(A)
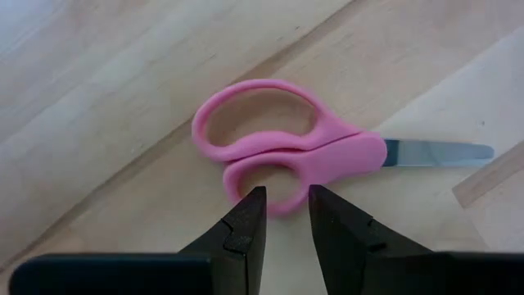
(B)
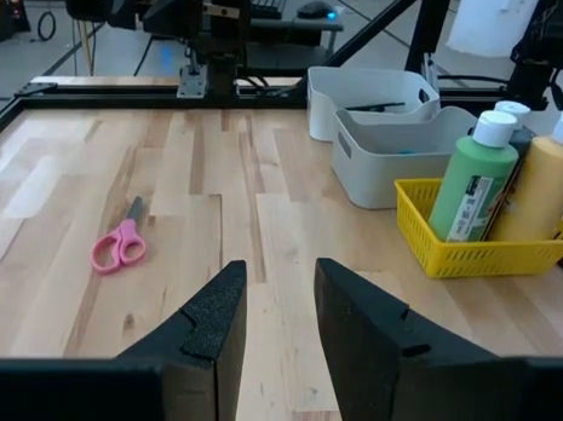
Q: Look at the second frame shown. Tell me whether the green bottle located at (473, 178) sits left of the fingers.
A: no
